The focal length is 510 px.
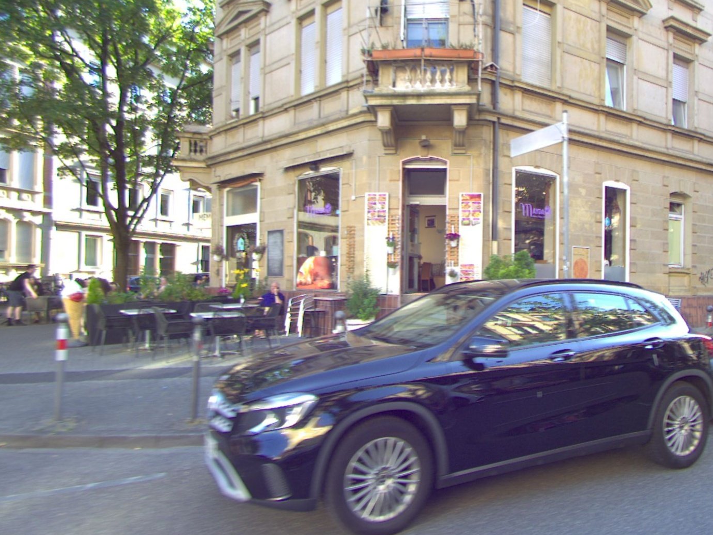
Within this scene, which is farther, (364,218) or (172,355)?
(364,218)

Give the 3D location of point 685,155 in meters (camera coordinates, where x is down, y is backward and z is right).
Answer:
(-3.06, -13.72, 9.39)

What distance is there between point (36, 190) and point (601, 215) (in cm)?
2791

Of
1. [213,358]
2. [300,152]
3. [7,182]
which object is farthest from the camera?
[7,182]

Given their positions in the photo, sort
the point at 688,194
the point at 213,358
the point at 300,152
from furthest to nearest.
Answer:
the point at 688,194, the point at 300,152, the point at 213,358

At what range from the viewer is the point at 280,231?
1336 cm

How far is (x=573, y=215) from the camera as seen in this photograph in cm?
1201

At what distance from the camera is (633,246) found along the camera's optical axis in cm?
1303

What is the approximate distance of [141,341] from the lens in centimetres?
1090

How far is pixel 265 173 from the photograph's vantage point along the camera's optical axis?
14.0m

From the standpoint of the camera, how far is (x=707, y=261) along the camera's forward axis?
1454 centimetres

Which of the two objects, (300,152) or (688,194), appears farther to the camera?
(688,194)

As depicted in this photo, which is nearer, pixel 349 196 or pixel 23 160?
pixel 349 196

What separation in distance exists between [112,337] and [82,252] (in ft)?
74.5

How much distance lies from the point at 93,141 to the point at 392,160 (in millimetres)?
14076

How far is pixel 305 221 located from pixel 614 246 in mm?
8293

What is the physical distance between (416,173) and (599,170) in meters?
4.71

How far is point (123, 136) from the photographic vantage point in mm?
22074

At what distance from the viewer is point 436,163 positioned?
11.1 meters

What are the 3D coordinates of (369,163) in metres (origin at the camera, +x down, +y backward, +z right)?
(-2.16, -11.14, 0.31)

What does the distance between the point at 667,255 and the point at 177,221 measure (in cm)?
3087

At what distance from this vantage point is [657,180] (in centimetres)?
1346

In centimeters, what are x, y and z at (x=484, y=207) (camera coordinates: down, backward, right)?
(-125, -1075, 275)
